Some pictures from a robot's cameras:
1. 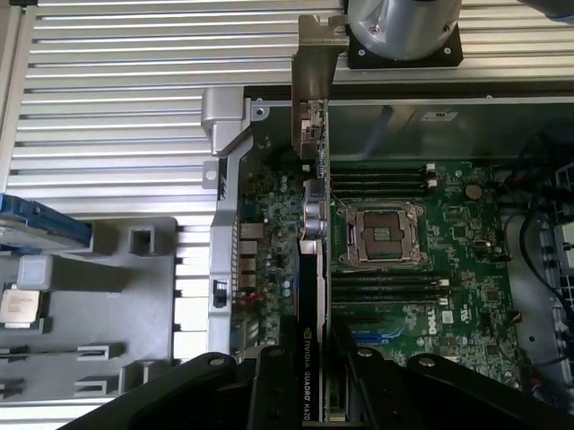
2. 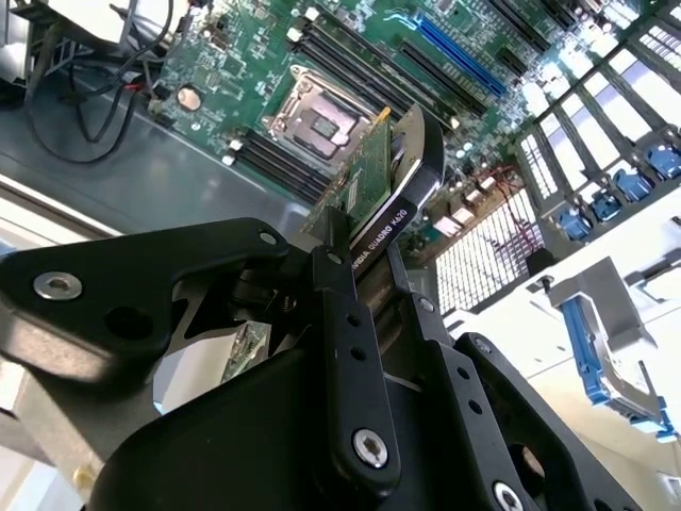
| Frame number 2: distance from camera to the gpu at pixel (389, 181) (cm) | 13 |
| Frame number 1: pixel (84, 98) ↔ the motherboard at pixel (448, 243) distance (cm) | 51 |
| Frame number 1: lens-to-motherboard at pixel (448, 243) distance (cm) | 41 |
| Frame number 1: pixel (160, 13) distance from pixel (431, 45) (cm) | 39 |
